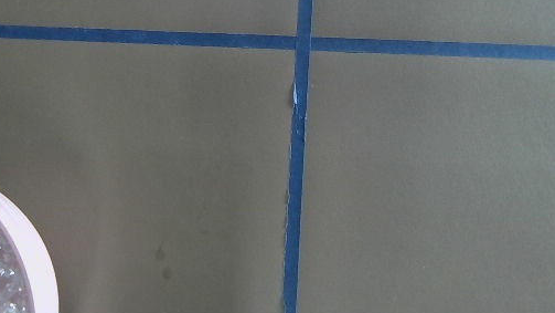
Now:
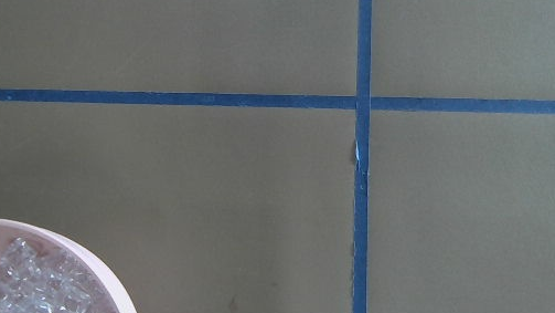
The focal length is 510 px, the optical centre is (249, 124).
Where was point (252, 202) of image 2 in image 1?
[182, 147]
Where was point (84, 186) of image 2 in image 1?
[3, 127]
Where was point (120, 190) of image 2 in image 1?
[42, 132]
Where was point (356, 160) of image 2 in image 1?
[294, 104]
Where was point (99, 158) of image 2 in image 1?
[21, 98]
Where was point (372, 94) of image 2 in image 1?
[313, 34]
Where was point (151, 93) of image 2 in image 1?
[78, 29]
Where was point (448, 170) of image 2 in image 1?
[389, 116]
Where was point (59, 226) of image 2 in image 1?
out of view
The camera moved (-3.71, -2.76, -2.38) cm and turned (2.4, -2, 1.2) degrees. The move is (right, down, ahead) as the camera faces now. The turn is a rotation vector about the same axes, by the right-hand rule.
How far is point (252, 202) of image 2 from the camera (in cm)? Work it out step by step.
Match in image 1: (182, 147)
Lens distortion: small
Corrected for the turn = (182, 147) rotated by (-2.4, 2, -1.2) degrees = (201, 170)
Parallax in x = 201 − 252 = -51 px
Pixels from centre = 201 − 249 = -48 px
Depth = (focal length × move right − pixels from centre × move ahead) / parallax = (510 × (-3.71) − (-48) × (-2.38)) / (-51) = (-1892.1 − 114.24) / (-51) = -2006.34 / (-51) = 39.3 cm
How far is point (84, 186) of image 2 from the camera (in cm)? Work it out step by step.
Match in image 1: (3, 127)
Lens distortion: small
Corrected for the turn = (3, 127) rotated by (-2.4, 2, -1.2) degrees = (25, 153)
Parallax in x = 25 − 84 = -59 px
Pixels from centre = 25 − 249 = -224 px
Depth = (focal length × move right − pixels from centre × move ahead) / parallax = (510 × (-3.71) − (-224) × (-2.38)) / (-59) = (-1892.1 − 533.12) / (-59) = -2425.22 / (-59) = 41.1 cm
